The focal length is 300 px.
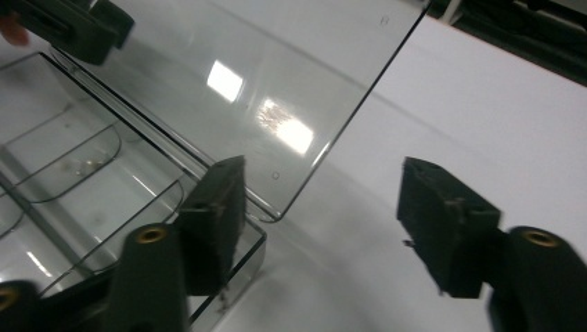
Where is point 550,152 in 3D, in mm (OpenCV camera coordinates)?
(199, -10, 231)

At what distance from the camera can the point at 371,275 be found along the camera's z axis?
16.8 cm

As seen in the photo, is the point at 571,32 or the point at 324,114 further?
the point at 571,32

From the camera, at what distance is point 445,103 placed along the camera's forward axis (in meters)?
0.252

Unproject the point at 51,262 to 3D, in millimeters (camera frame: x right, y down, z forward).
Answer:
(-127, 51, 157)

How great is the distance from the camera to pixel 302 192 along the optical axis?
0.194 m

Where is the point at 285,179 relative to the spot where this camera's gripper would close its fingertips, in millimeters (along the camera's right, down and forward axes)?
(-13, 2, 86)

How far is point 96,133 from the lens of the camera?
8.01 inches

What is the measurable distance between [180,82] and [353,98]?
139 mm

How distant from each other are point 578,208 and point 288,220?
19.9 cm

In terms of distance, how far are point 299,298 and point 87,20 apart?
0.182m

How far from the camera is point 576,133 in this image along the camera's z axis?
245mm

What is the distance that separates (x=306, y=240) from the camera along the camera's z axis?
0.177m

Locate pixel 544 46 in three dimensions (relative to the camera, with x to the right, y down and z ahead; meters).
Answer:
(1.177, -0.558, 1.397)

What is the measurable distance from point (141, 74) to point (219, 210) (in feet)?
0.701

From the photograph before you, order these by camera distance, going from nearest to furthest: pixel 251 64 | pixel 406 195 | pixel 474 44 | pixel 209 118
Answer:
pixel 406 195 < pixel 209 118 < pixel 251 64 < pixel 474 44

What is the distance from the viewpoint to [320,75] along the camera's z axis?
0.258m

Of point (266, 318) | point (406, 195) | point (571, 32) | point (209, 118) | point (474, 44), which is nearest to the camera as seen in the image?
point (406, 195)

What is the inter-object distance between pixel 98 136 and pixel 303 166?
0.140 meters

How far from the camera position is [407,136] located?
228mm

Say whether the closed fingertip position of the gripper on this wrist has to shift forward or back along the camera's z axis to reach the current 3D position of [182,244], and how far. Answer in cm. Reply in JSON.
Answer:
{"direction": "back", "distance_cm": 4.0}

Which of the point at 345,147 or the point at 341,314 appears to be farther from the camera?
the point at 345,147

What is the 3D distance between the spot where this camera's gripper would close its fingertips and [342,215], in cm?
8.2

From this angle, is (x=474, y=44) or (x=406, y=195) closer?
(x=406, y=195)

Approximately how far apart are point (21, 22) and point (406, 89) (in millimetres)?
257

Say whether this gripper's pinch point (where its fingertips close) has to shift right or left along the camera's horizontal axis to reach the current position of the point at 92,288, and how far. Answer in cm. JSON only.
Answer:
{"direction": "left", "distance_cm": 5.1}

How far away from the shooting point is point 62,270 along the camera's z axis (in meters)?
0.155
